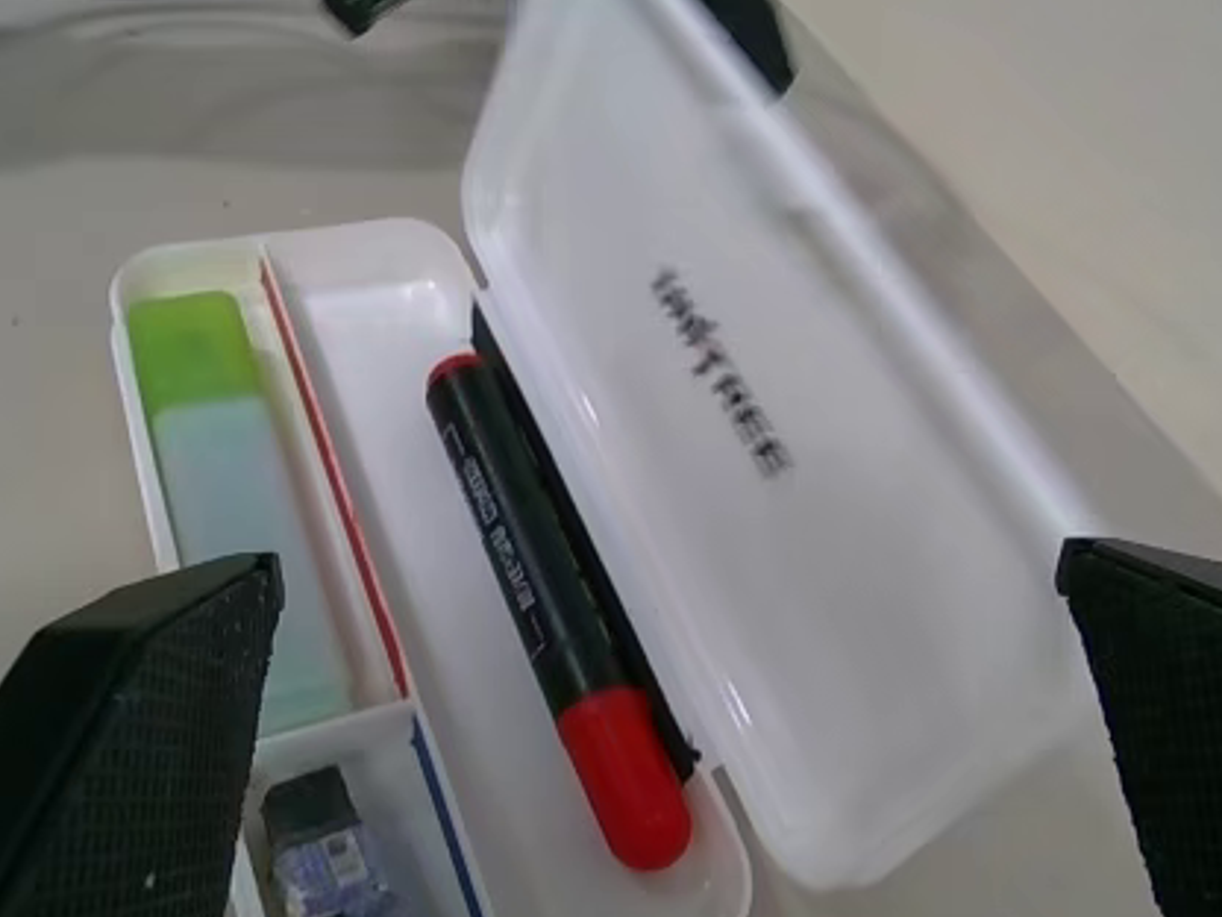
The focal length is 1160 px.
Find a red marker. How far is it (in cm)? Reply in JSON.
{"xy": [539, 603], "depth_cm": 23.4}
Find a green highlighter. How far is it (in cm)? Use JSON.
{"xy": [215, 442], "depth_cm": 26.7}
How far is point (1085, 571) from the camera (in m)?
0.100
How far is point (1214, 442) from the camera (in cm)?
32.7
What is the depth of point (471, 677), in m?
0.242
